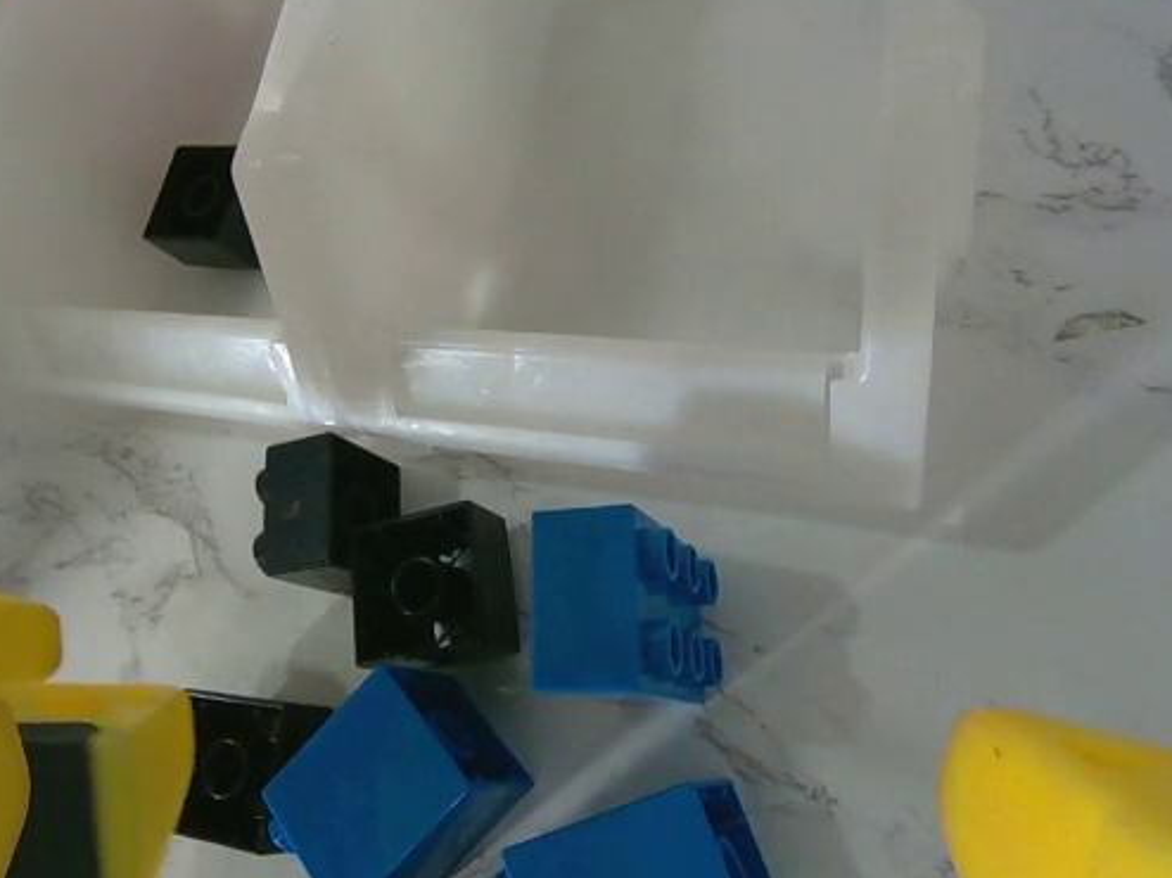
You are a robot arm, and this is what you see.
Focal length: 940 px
**Question:** If a scanner moves across this frame left to right, which of the marble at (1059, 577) or the blue plastic brick at (406, 779) gets scanned earlier?
**Answer:** the blue plastic brick

**Question:** Starting from the middle of the photo, should the arm slide left or right to avoid the blue plastic brick at (406, 779)?
**Answer:** right

**Question:** If you packed items into a bag while scanning the picture left to right, would the marble go in after the blue lego at (663, 874)?
**Answer:** yes

**Question:** If this picture were rotated 90 degrees counterclockwise, which of the blue lego at (663, 874) or the marble would be further left?
**Answer:** the marble

